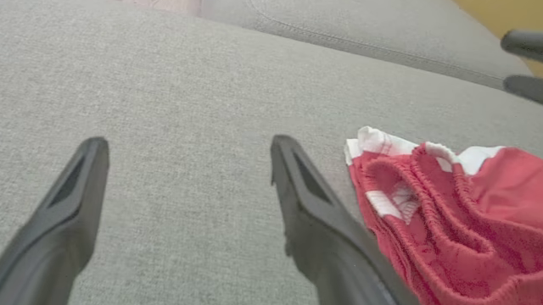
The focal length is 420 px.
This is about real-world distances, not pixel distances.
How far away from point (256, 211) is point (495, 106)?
13.86 inches

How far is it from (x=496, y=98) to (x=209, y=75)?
341mm

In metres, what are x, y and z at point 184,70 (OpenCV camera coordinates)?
(-0.069, -0.066, 0.326)

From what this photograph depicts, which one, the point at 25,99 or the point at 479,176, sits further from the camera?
the point at 479,176

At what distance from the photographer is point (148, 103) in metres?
0.28

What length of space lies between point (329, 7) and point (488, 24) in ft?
1.61

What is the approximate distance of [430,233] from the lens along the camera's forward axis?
0.814 feet

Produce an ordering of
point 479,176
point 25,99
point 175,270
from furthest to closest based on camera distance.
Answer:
point 479,176, point 25,99, point 175,270

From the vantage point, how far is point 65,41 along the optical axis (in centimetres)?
30.5

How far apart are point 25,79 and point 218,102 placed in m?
0.14

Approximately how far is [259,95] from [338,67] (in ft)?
0.44

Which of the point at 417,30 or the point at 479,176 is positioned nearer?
the point at 479,176

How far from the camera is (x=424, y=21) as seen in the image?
30.09 inches

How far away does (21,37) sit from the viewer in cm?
29.2

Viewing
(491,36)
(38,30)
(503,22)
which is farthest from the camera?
(503,22)

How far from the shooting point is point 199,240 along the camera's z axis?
215 mm

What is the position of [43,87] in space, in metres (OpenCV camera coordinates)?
(-0.152, -0.043, 0.254)

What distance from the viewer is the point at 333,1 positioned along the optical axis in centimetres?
70.8

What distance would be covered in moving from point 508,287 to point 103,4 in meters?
0.40

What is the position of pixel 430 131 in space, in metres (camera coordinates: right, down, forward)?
(0.129, -0.018, 0.372)

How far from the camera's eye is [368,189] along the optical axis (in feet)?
0.87

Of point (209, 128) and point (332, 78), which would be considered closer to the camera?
point (209, 128)

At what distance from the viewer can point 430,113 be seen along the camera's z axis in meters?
0.41
